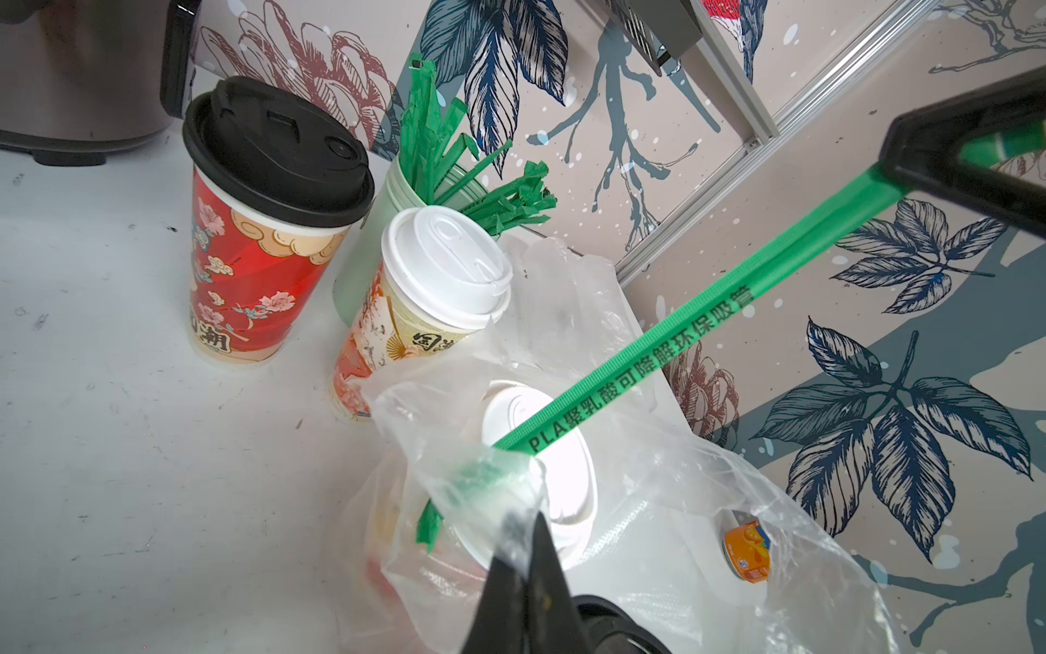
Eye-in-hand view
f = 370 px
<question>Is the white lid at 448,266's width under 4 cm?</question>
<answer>no</answer>
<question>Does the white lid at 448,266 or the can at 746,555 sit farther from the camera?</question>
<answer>can</answer>
